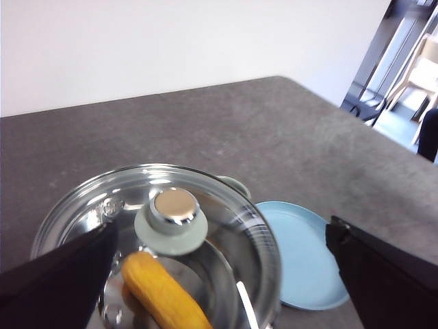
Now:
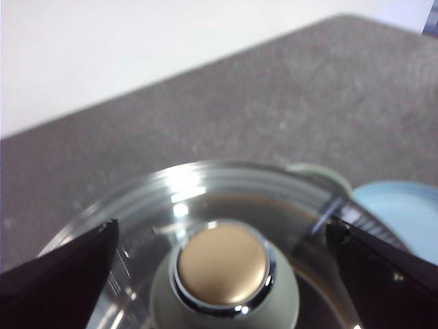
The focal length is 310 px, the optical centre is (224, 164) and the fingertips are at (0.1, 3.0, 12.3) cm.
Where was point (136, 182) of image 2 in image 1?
[125, 167]
